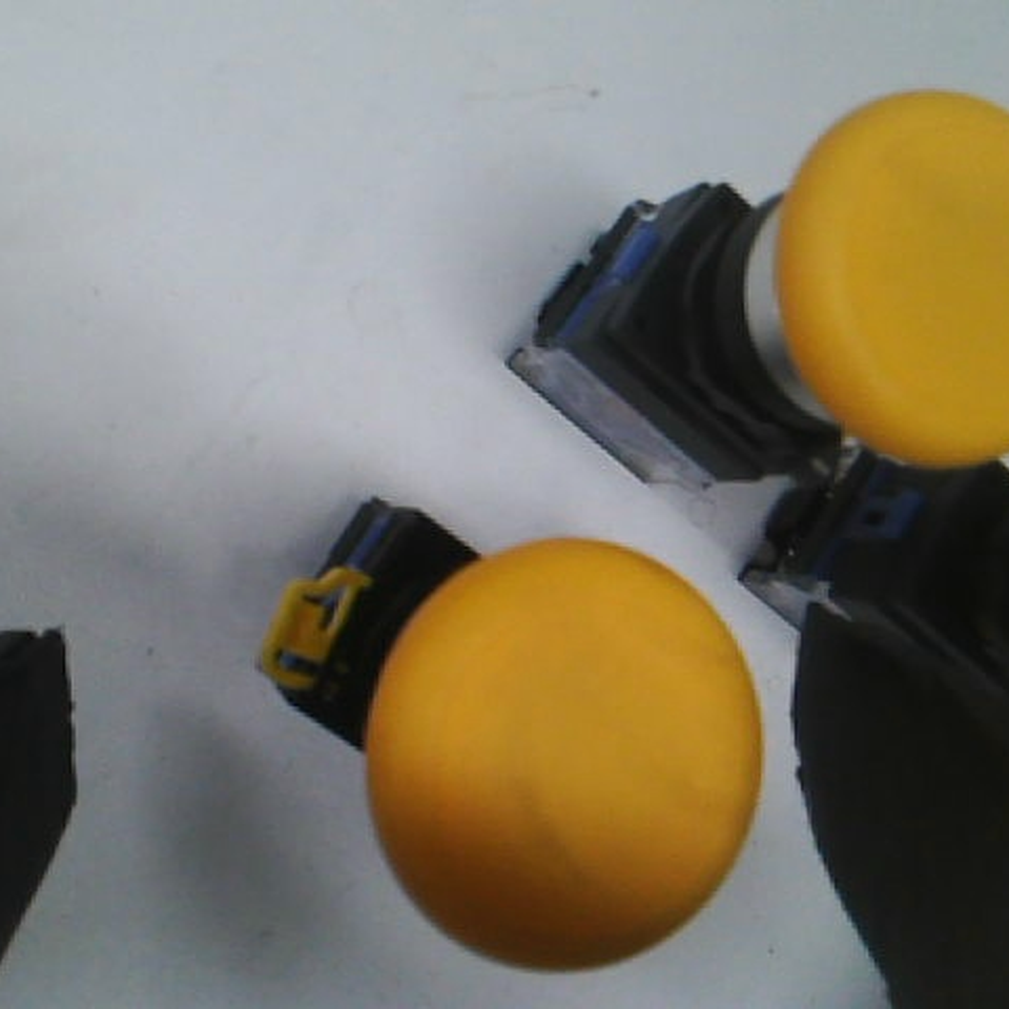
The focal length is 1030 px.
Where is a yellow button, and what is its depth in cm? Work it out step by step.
Position in the image: (564, 740)
Endpoints: (563, 541), (563, 968)
Size in pixels = 968 - 541 = 427 px
Real size ≈ 3.8 cm
Depth = focal length × real size / size in pixels = 1030 × 3.8 / 427 = 9.2 cm
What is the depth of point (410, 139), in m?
0.170
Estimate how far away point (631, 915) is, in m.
0.093
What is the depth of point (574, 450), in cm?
17.7
